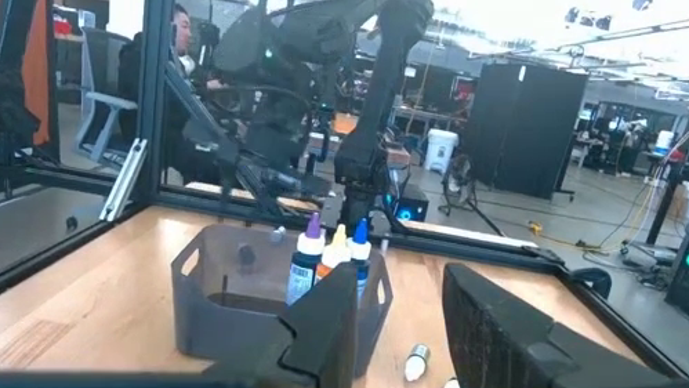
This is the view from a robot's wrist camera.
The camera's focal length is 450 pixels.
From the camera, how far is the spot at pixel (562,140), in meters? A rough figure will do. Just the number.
4.62
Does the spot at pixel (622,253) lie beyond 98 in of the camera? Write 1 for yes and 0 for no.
1
